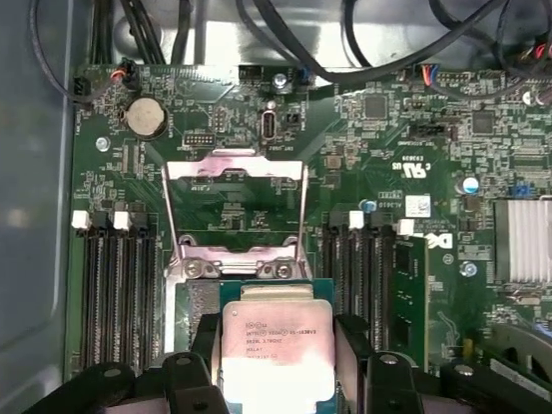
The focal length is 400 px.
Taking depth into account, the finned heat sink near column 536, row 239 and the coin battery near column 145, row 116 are two hundred eight millimetres apart.
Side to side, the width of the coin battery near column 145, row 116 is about twenty-three millimetres.
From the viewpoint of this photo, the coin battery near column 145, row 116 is two hundred eight millimetres away.
